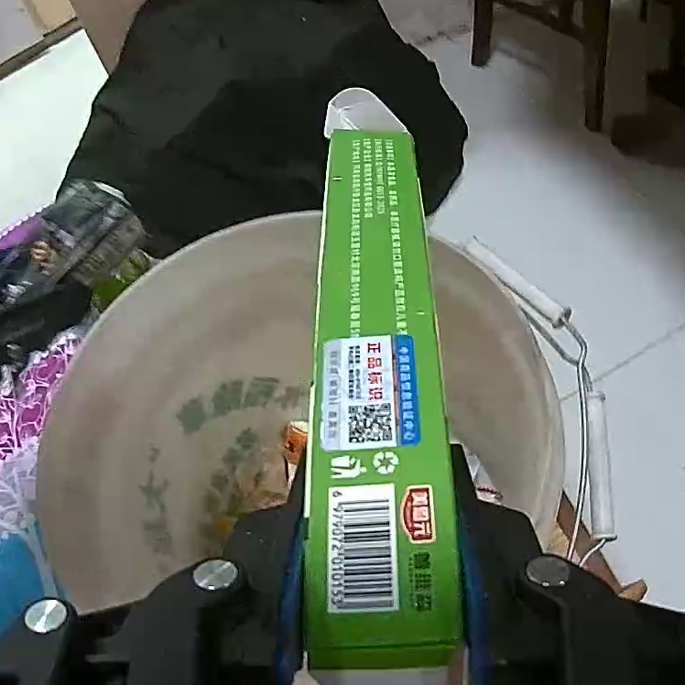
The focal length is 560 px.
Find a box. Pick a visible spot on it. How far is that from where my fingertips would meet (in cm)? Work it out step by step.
Where the fingertips would meet: at (388, 492), depth: about 12.9 cm
Box: at (380, 560), depth: about 8.7 cm
Forward = object depth - fingertip depth = 8.7 - 12.9 = -4.2 cm
Right of the fingertips: about -0.2 cm
Down from the fingertips: about 0.0 cm
Distance = sqrt(forward^2 + right^2 + down^2) = sqrt((-4.2)^2 + (-0.2)^2 + 0.0^2) = 4.2 cm
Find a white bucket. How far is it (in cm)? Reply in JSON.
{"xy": [212, 329], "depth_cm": 32.9}
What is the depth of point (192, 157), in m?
0.99
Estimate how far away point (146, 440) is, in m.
0.31
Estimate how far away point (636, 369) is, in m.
0.82
